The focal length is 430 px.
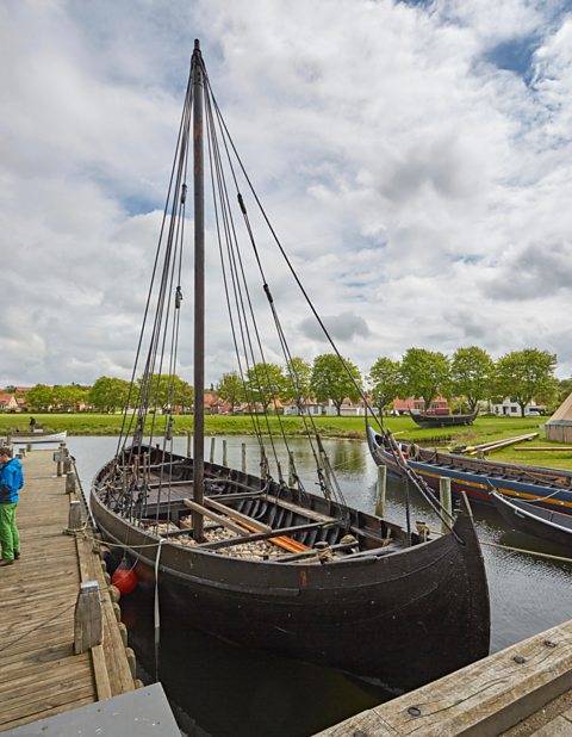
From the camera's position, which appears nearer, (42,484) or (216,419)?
(42,484)

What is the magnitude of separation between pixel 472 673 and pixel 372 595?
3662mm

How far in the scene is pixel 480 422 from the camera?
62500 mm

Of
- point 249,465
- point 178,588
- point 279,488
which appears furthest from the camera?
point 249,465

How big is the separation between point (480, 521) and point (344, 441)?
33214 millimetres

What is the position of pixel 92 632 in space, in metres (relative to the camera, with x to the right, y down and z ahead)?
(-2.32, 3.16, 5.19)

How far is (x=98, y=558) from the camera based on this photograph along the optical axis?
858 cm

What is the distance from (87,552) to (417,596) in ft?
21.2

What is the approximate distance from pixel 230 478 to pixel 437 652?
8.77m

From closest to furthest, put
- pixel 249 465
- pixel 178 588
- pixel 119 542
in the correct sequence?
pixel 178 588 → pixel 119 542 → pixel 249 465

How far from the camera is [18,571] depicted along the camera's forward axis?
305 inches

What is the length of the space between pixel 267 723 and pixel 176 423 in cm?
6039

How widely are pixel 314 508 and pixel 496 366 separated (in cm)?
7148

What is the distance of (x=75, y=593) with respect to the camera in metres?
6.98

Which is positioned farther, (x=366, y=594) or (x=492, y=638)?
(x=492, y=638)

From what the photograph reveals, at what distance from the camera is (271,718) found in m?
6.27

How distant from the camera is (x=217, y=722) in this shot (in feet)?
20.7

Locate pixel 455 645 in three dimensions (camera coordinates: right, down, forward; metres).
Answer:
(2.57, 4.19, 6.56)

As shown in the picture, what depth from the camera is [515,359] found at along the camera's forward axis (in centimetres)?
7112

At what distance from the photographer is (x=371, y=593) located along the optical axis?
6.18 meters

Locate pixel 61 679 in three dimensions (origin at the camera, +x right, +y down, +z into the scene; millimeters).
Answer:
(-2419, 3343, 4668)

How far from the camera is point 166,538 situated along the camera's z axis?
8.83 m

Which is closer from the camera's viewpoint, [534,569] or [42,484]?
[534,569]
